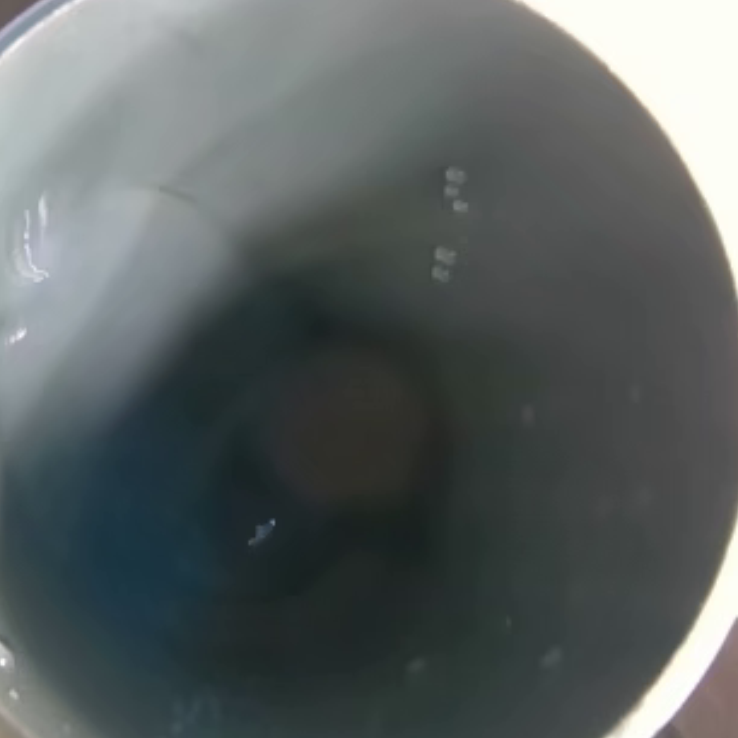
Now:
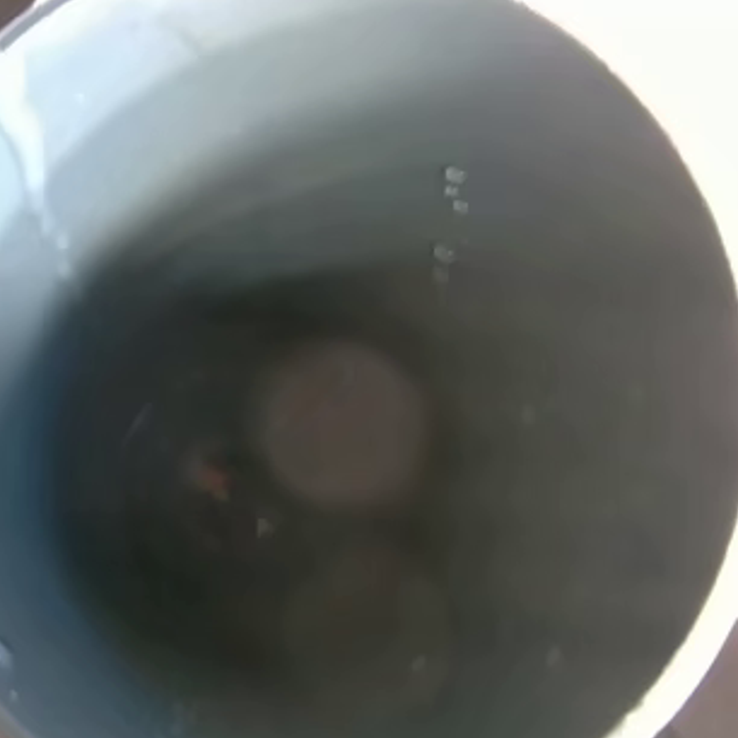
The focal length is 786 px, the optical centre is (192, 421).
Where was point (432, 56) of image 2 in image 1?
moved
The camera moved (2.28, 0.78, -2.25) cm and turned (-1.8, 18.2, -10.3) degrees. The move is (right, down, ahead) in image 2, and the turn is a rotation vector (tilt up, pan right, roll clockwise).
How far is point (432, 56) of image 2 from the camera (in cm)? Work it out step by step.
Same point in image 1: it moved, so can't triangulate
Estimated depth ≈ 8.4 cm
